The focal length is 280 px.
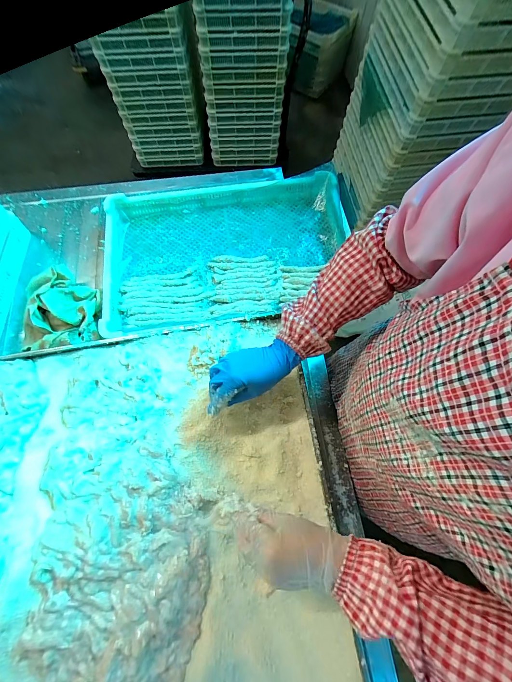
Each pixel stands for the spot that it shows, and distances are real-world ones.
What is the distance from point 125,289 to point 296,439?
51.1cm

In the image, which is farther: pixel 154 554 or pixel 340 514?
pixel 340 514

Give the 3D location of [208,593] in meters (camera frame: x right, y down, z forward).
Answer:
(-0.069, 0.369, 0.402)

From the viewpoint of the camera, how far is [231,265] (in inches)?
26.05

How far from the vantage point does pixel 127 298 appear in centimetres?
64.3

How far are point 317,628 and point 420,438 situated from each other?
0.360 meters

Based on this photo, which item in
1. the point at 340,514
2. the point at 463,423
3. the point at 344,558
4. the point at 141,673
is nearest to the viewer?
the point at 463,423

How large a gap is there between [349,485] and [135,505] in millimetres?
366

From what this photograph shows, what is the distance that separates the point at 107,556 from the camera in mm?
384

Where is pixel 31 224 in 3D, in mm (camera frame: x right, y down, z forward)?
(-632, -327, 774)

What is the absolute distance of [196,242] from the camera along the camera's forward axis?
2.340 ft

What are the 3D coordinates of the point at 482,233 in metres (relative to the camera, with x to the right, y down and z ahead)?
(0.180, -0.085, 0.219)

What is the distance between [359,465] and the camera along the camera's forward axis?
1.383ft

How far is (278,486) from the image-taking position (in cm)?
44.2

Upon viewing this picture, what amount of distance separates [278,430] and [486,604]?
29.4 cm

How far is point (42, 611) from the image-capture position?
36.6 centimetres

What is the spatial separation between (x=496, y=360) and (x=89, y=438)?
1.755 ft

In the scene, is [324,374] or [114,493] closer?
[114,493]

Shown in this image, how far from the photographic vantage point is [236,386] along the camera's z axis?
0.399 metres

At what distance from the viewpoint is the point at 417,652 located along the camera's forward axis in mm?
236

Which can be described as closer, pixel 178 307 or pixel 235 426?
pixel 235 426

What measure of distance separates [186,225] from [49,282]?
353 millimetres

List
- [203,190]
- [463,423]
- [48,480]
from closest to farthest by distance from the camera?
[463,423] → [48,480] → [203,190]
